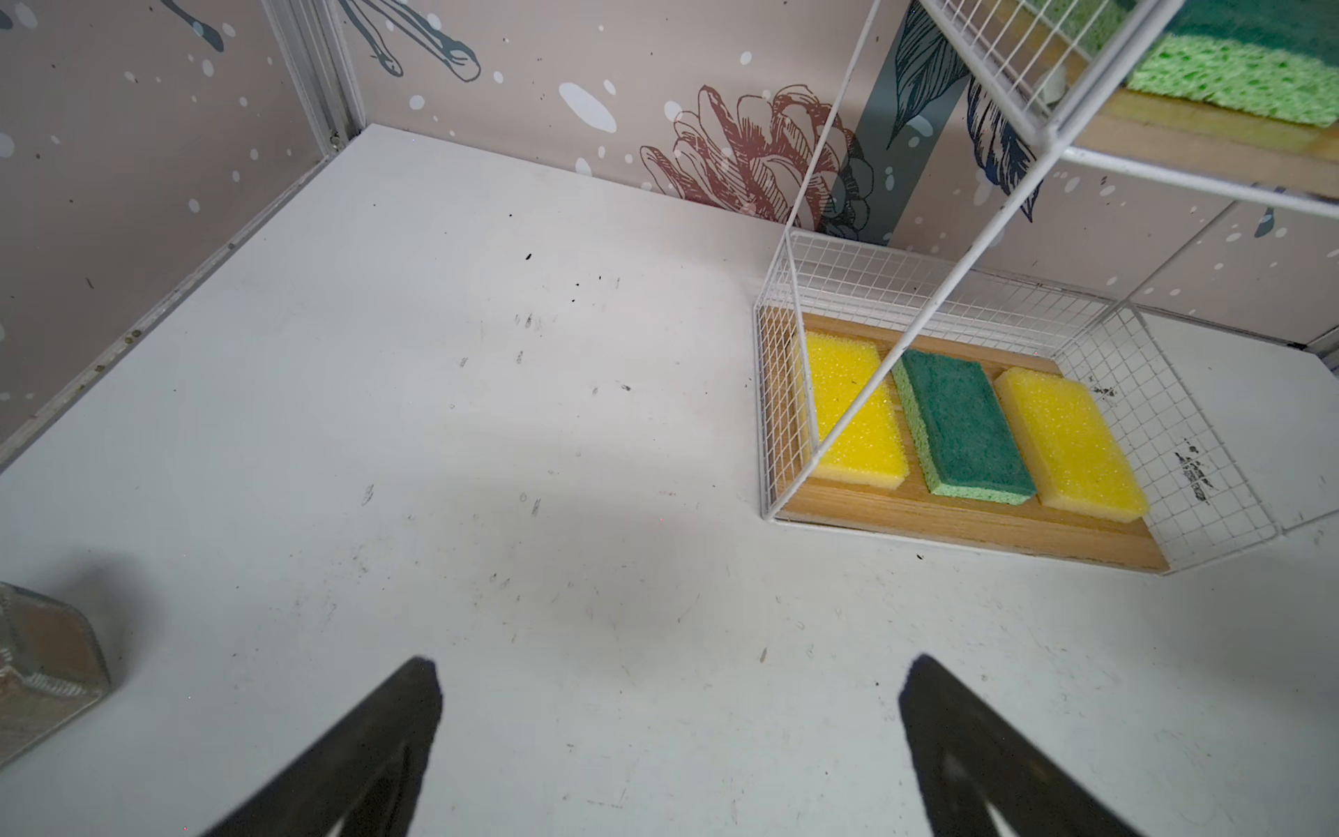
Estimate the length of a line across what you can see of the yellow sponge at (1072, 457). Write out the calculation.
True size: about 12.1 cm
Endpoints: (1031, 369), (1101, 517)
Size in the image = sqrt((1101 - 1031)^2 + (517 - 369)^2) = 164 px
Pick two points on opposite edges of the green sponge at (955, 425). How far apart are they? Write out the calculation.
True size: about 11.8 cm
Endpoints: (924, 352), (986, 499)
Size in the image = sqrt((986 - 924)^2 + (499 - 352)^2) = 160 px
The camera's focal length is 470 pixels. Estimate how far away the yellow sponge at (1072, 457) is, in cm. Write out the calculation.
Depth = focal length * true size / size in the image = 470 * 12.1 / 164 = 34.7 cm
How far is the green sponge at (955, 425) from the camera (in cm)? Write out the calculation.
Depth = focal length * true size / size in the image = 470 * 11.8 / 160 = 34.7 cm
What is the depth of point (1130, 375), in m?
0.477
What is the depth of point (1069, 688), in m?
0.288
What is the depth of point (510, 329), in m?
0.376
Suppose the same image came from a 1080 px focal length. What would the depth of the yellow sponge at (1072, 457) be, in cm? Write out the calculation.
Depth = focal length * true size / size in the image = 1080 * 12.1 / 164 = 79.7 cm
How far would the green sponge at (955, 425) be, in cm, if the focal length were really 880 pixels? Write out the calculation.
Depth = focal length * true size / size in the image = 880 * 11.8 / 160 = 64.9 cm
